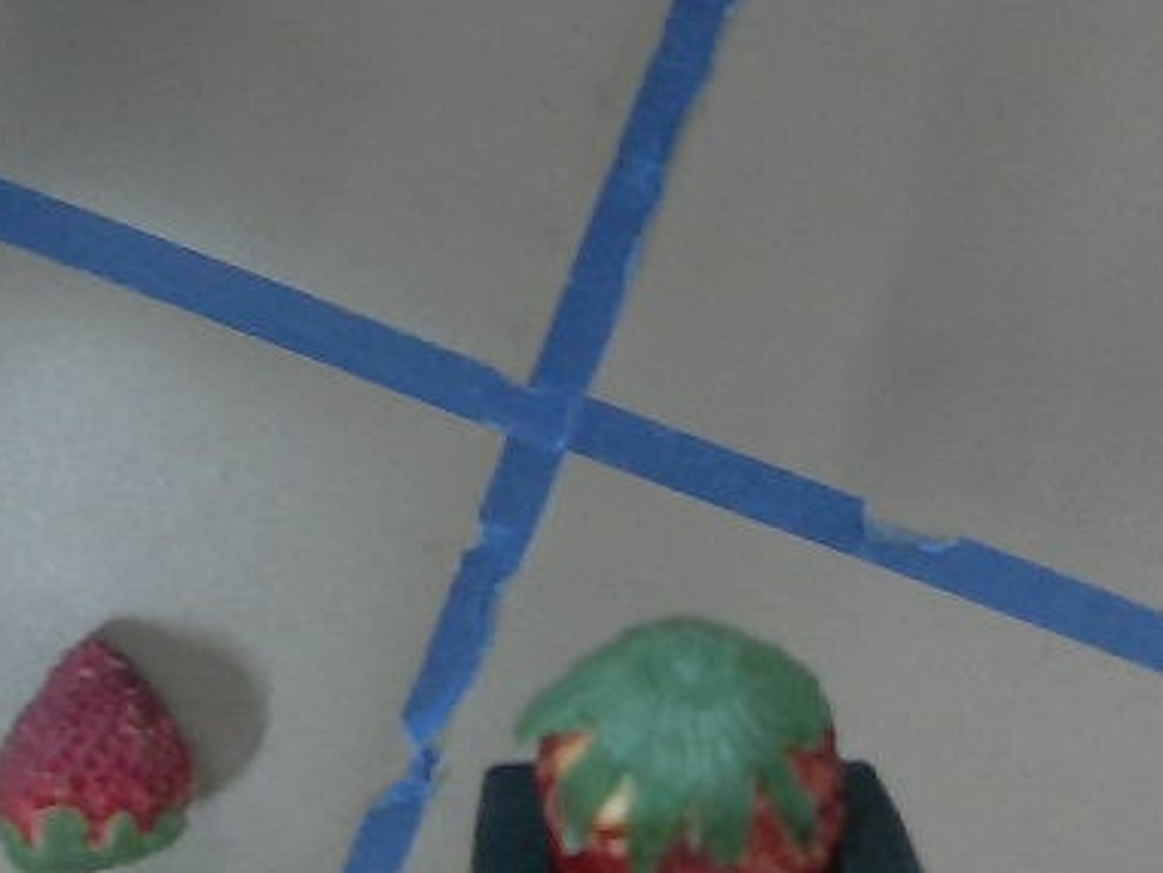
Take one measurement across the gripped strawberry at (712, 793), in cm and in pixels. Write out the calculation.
Real span ≈ 2.8 cm
Endpoints: (550, 831), (841, 763)
Apparent span = √((841 − 550)² + (831 − 763)²) = 299 px
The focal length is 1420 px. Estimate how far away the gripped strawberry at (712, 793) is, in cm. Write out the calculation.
Depth = focal length × real span / apparent span = 1420 × 2.8 / 299 = 13.3 cm
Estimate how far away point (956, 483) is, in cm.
22.9
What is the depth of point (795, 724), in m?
0.132
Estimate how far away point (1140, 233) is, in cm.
21.9
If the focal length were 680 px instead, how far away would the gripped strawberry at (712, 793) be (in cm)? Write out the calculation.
Depth = focal length × real span / apparent span = 680 × 2.8 / 299 = 6.4 cm
